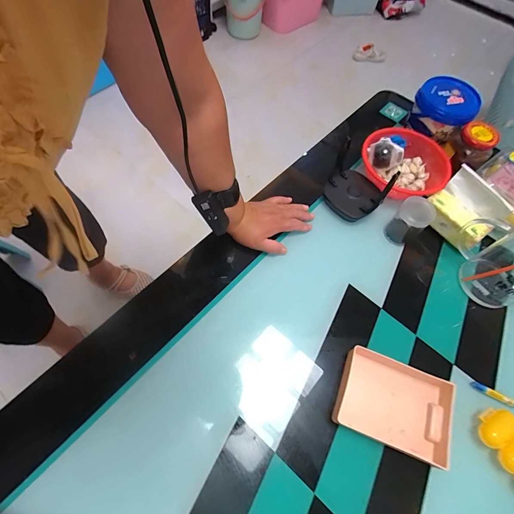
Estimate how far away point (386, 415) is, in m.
0.435
